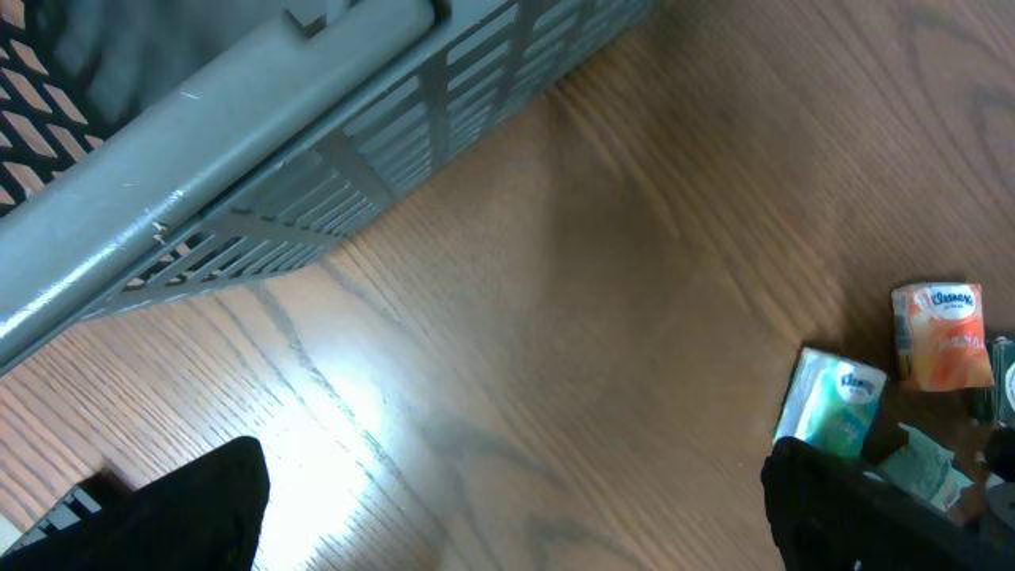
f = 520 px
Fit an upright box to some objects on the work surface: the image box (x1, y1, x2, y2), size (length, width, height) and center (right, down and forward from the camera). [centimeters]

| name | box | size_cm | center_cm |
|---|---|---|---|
| orange packet | [891, 284, 994, 392] | [7.3, 4.9, 3.4] | [30.6, 3.7, 36.4] |

